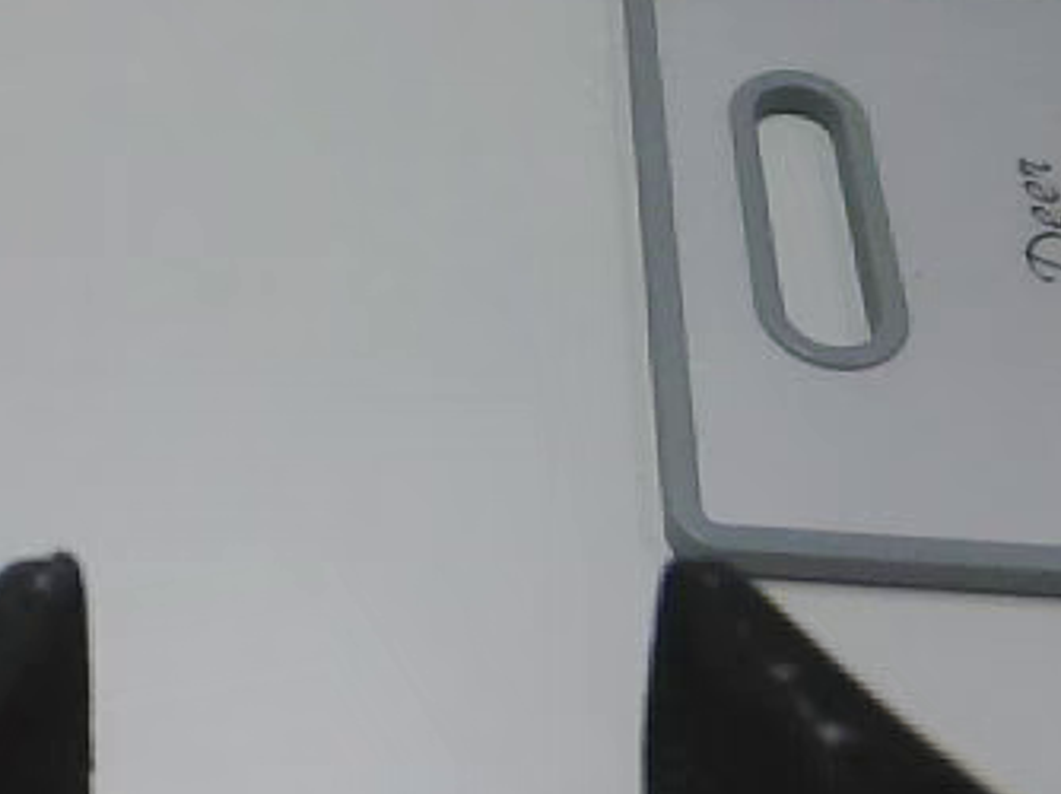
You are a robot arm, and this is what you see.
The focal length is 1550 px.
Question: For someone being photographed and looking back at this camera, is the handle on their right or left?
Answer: left

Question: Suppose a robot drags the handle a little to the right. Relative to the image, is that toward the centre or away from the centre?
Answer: away from the centre

